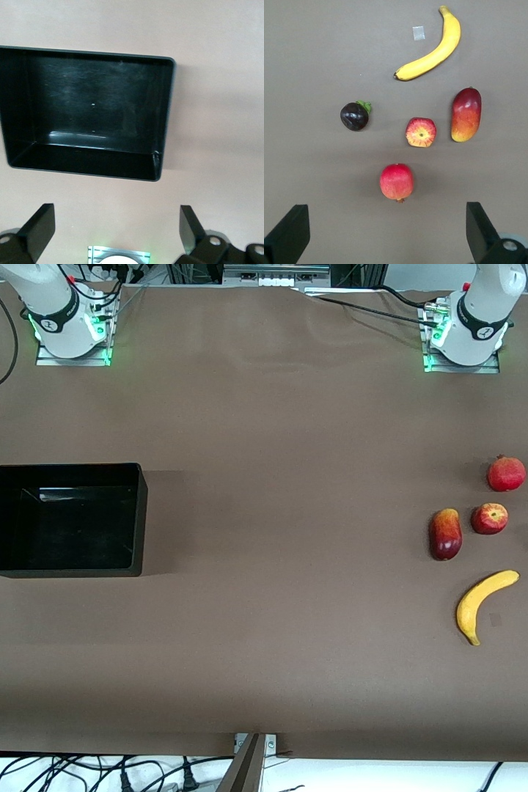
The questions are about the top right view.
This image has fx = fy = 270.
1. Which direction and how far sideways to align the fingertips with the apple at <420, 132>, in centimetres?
About 3.9 cm to the right, I think.
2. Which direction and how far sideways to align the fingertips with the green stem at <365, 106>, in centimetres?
About 8.0 cm to the left, I think.
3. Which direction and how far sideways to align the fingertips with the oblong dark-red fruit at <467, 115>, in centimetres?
About 13.8 cm to the right, I think.
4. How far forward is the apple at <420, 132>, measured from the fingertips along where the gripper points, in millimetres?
The apple at <420, 132> is 405 mm ahead.
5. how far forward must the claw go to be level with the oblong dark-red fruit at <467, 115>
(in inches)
It's 15.8 in.
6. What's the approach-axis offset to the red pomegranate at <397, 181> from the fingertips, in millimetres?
About 397 mm, forward only.
